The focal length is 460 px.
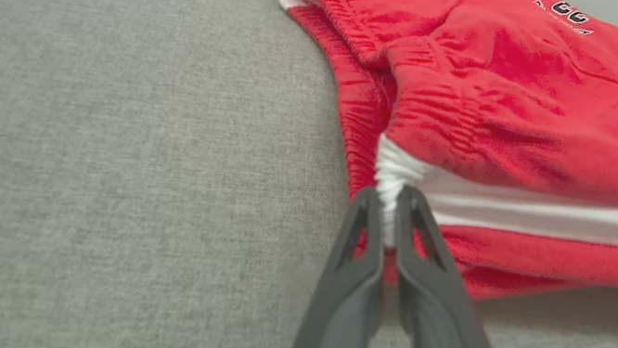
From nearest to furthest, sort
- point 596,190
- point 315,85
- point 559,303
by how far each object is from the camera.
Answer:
point 596,190 < point 559,303 < point 315,85

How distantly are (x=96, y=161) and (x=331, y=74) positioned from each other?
10.2cm

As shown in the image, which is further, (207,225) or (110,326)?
(207,225)

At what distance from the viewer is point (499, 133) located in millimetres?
127

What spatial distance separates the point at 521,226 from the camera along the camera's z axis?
13.0 centimetres

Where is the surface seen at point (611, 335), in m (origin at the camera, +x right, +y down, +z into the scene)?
(0.106, 0.058, 0.143)

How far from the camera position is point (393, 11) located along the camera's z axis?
22.6cm

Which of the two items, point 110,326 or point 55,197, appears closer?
point 110,326

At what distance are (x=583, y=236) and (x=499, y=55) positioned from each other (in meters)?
0.11

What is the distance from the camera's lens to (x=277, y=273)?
14.1cm

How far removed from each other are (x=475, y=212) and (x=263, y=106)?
3.84 inches

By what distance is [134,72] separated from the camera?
0.626ft

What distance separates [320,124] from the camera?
0.19m

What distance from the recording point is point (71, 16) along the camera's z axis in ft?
0.69

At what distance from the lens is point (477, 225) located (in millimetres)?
130

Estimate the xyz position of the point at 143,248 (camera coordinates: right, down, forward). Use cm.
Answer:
(-4.6, 2.1, 14.1)

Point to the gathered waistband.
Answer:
[437,119]

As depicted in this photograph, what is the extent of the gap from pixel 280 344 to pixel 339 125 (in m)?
0.09
